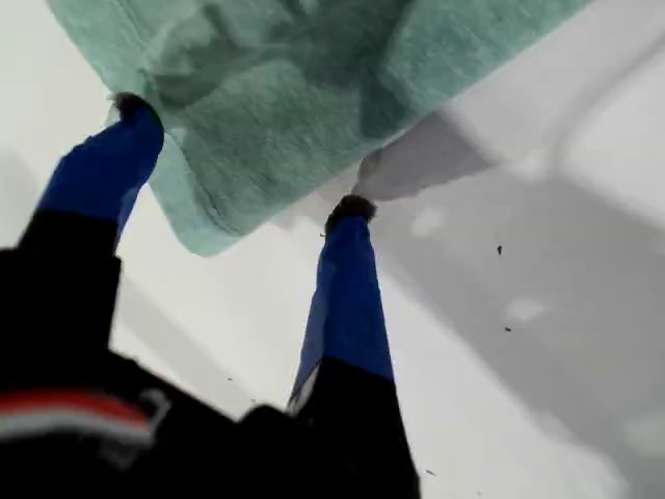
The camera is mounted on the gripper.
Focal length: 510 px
[request] the camera and the spot at pixel (459,184) more than 6cm apart?
[reply] Yes.
[request] The spot at pixel (503,338) and the spot at pixel (488,455): which one is nearer to the camera?
[reply] The spot at pixel (503,338) is closest.
[request] Estimate how far from the lens the spot at pixel (224,349) is. Give it in cm.
[reply] Depth: 22.4cm.
